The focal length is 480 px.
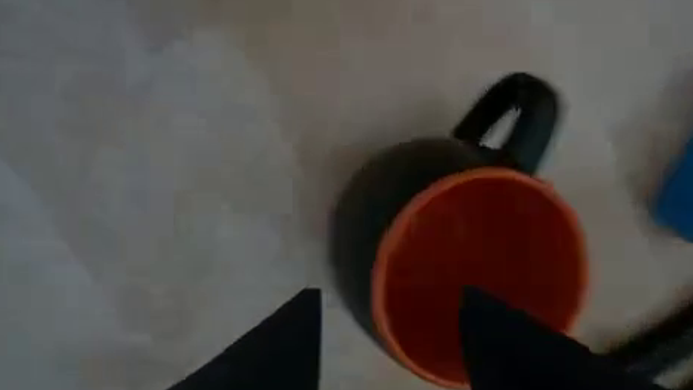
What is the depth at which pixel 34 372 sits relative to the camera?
10.11 inches

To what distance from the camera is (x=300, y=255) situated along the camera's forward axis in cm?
26.4

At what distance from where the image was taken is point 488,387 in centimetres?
8.5

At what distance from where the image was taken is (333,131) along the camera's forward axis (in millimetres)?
259

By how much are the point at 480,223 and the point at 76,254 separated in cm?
20.9

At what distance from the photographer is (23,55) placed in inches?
9.56

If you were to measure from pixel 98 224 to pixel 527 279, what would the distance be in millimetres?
214

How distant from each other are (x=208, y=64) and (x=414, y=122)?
112 mm

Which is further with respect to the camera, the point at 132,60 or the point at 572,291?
the point at 132,60

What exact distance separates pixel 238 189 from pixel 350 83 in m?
0.082

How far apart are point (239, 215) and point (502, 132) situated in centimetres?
15.0

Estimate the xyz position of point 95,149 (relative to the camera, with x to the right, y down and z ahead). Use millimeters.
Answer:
(-131, -24, 250)

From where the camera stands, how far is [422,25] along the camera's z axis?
0.847ft

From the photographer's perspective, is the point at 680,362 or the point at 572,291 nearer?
the point at 572,291

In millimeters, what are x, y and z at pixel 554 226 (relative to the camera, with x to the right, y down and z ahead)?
(76, 12, 175)

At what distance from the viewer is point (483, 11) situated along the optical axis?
0.854 feet

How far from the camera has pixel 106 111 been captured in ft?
0.816

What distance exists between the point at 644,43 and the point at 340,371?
9.85 inches

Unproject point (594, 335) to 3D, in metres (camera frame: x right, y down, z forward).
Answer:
(0.149, 0.085, 0.285)

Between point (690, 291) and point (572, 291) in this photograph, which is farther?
point (690, 291)

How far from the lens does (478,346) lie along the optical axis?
3.48 inches
